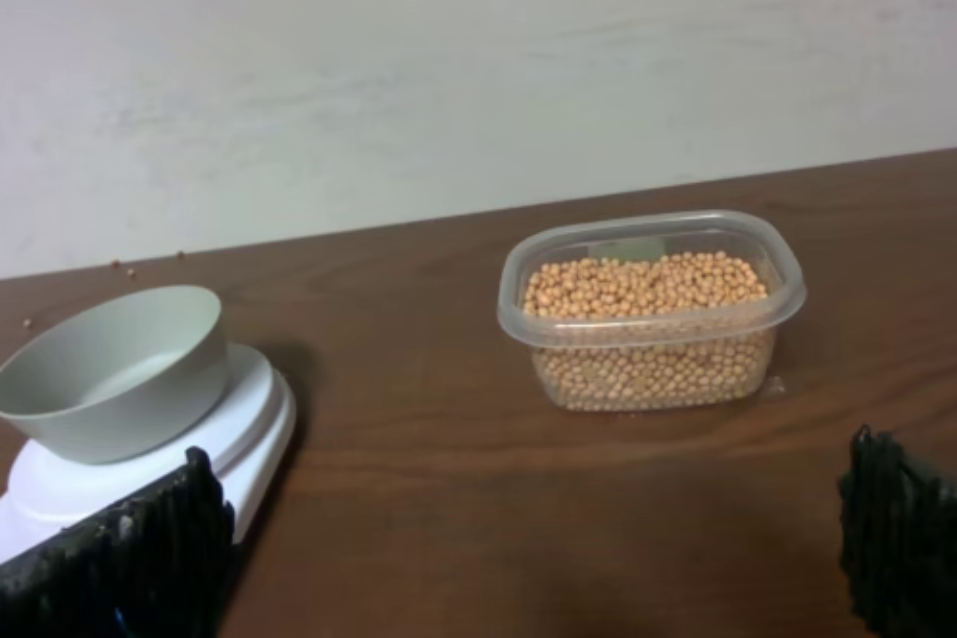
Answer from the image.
**Question:** If you push the white scale seen at 58,490 toward the centre of the photo, on which side of it are you, left or right?
**Answer:** left

**Question:** A puck slides from the white scale seen at 58,490 horizontally toward the left border of the image. Will it go over the image's central vertical line?
**Answer:** no

